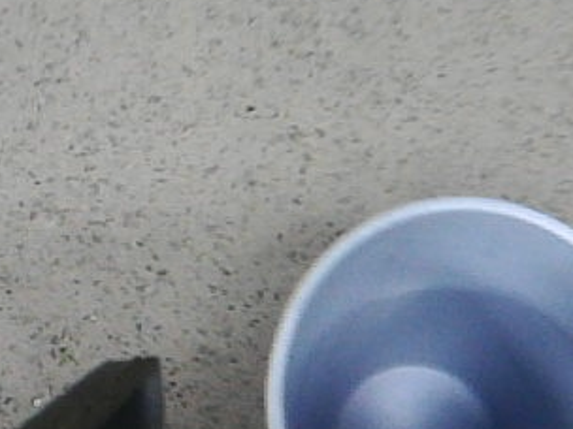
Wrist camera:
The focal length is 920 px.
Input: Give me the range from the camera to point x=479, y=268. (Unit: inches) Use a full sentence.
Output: Point x=479, y=268 lies at roughly 8.3 in from the camera.
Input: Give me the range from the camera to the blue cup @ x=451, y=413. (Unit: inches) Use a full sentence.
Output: The blue cup @ x=451, y=413 lies at roughly 10.8 in from the camera.
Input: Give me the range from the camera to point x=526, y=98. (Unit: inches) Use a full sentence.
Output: Point x=526, y=98 lies at roughly 12.3 in from the camera.
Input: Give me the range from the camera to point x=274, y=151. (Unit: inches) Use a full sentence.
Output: Point x=274, y=151 lies at roughly 12.0 in from the camera.
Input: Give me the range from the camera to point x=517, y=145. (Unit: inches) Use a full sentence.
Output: Point x=517, y=145 lies at roughly 12.0 in from the camera.
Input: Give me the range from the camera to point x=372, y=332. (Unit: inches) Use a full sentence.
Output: Point x=372, y=332 lies at roughly 9.9 in from the camera.
